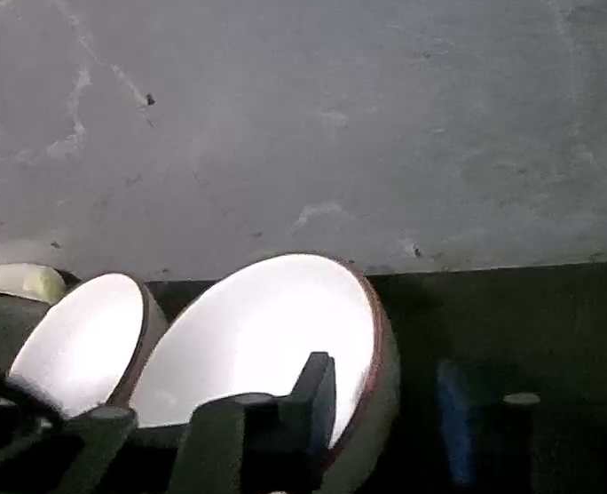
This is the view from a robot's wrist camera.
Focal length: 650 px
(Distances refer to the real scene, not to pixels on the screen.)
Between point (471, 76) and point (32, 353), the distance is 212 millimetres.
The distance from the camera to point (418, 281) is 216 millimetres.
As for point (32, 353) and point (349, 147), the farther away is point (32, 353).
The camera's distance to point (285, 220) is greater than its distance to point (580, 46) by 101 millimetres.
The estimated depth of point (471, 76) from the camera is 159 millimetres.
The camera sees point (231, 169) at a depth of 229 millimetres.
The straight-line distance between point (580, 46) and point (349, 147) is 79 millimetres.
